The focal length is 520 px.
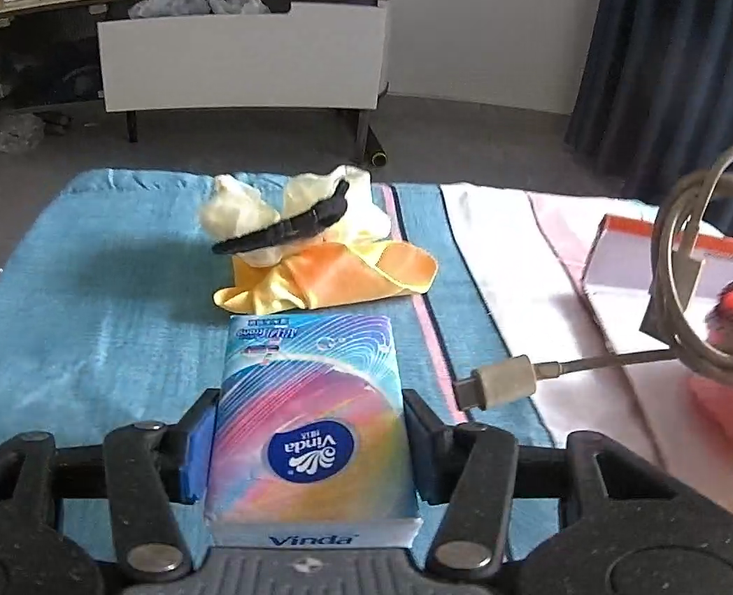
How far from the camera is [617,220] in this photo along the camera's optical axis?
11.42 inches

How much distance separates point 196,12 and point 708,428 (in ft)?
3.52

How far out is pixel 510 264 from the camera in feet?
1.08

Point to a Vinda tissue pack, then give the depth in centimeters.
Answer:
[309, 421], 12.3 centimeters

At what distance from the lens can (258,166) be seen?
122.6cm

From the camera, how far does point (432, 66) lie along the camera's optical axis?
1.52m

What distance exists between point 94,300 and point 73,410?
7.8cm

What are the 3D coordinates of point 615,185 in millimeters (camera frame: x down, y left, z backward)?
(-317, -731, -1372)

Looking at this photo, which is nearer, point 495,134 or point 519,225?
point 519,225

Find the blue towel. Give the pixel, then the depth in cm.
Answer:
(82,352), 22.8 cm

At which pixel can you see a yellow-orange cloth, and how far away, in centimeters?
(328, 278), 26.3 centimeters

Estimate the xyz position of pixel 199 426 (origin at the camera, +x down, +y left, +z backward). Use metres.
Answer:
(0.029, 0.037, -0.110)

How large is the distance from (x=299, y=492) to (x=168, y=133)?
1.41 meters

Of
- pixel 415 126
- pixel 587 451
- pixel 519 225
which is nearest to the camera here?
pixel 587 451

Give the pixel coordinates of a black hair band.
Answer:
[285,229]

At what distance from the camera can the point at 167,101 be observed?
3.306 ft

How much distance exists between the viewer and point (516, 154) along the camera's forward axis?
1.46 meters

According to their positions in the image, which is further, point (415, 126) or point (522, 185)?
point (415, 126)

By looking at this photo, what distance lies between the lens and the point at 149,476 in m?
0.08

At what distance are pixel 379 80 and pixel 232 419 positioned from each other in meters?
1.08

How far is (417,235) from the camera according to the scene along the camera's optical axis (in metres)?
0.34
